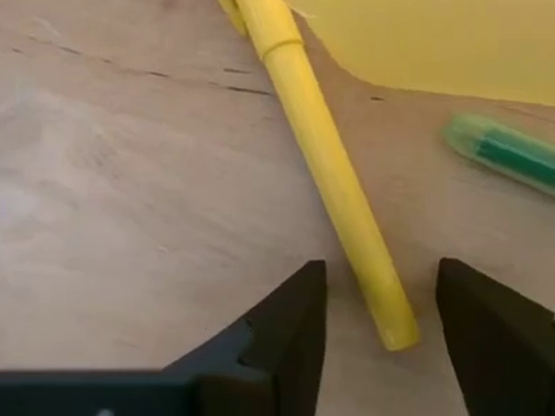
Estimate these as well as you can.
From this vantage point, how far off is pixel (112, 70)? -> Approximately 12.2 cm.
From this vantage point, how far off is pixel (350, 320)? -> Approximately 10.5 cm.
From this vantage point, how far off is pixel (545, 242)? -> Approximately 9.7 cm.
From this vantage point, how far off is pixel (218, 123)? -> Approximately 11.5 cm.
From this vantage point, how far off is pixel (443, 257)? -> Approximately 10.1 cm.
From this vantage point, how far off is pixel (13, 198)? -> Approximately 12.7 cm.
